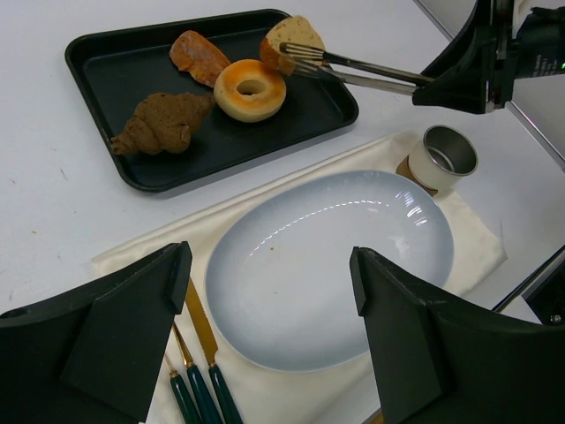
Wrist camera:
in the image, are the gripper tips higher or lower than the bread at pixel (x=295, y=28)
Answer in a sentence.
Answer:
In the image, the gripper tips appear lower than the bread at pixel (x=295, y=28).
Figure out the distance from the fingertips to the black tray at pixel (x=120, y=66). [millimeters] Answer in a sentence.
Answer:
The Euclidean distance from the gripper fingertips to the black tray at pixel (x=120, y=66) is 419 millimetres.
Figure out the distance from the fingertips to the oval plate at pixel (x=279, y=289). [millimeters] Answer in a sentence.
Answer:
The Euclidean distance from the gripper fingertips to the oval plate at pixel (x=279, y=289) is 234 millimetres.
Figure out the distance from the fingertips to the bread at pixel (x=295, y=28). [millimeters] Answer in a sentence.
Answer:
The Euclidean distance from the gripper fingertips to the bread at pixel (x=295, y=28) is 388 millimetres.
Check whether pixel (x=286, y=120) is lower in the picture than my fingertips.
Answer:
No.
